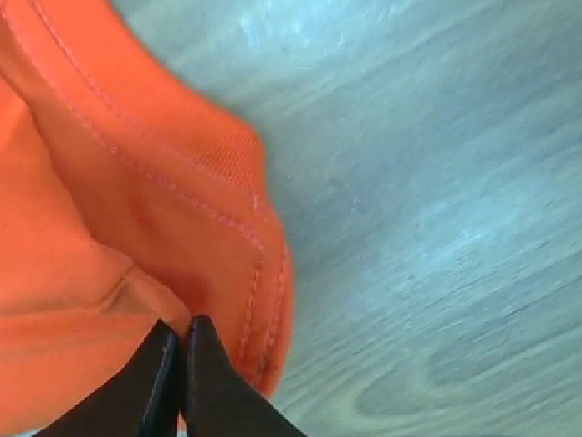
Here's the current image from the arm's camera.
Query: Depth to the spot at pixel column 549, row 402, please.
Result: approx. 8.1 inches
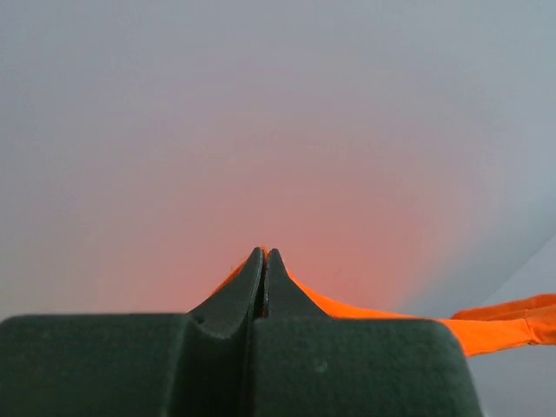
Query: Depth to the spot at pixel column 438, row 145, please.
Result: approx. 18.0 inches
